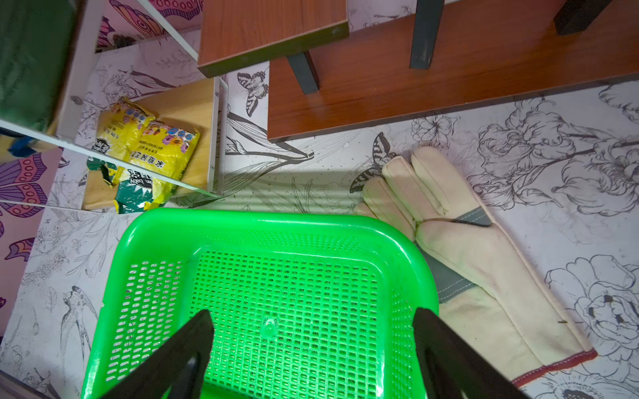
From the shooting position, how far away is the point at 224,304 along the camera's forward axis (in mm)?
337

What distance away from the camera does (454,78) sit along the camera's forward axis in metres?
0.29

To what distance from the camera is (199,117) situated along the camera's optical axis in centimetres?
38.5

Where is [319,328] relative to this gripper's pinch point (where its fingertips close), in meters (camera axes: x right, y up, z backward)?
(0.006, -0.108, -0.192)

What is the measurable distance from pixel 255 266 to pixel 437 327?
0.946 feet

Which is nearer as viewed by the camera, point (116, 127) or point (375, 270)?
point (375, 270)

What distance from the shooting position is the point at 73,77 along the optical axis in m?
0.20

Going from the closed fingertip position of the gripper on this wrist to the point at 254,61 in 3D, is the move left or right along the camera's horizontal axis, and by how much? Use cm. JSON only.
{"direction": "left", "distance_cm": 5.8}

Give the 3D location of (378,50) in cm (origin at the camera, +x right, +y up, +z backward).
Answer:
(9.7, 20.2, -33.4)

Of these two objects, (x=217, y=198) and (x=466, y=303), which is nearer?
(x=466, y=303)

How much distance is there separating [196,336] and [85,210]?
58.0 centimetres

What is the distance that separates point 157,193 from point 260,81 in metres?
0.24

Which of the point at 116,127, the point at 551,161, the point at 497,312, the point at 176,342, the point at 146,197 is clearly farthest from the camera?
the point at 116,127

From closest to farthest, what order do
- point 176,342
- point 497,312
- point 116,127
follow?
1. point 176,342
2. point 497,312
3. point 116,127

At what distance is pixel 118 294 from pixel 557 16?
62.9 centimetres

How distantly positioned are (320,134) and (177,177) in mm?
233

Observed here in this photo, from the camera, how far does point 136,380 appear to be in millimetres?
61

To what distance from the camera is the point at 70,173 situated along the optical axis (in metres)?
0.52

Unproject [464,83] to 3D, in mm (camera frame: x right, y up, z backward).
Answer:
(195, 134, -289)

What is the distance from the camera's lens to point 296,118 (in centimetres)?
35.1

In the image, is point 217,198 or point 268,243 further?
point 217,198

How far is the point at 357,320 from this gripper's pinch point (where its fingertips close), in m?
0.21

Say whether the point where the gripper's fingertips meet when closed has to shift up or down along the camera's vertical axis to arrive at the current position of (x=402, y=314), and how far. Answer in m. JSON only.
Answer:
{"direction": "down", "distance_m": 0.056}

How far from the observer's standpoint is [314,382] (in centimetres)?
27.5

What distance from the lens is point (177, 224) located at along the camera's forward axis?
0.964 feet

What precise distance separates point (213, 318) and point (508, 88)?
490mm

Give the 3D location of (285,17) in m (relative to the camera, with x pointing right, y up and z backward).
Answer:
(-0.025, 0.146, -0.197)
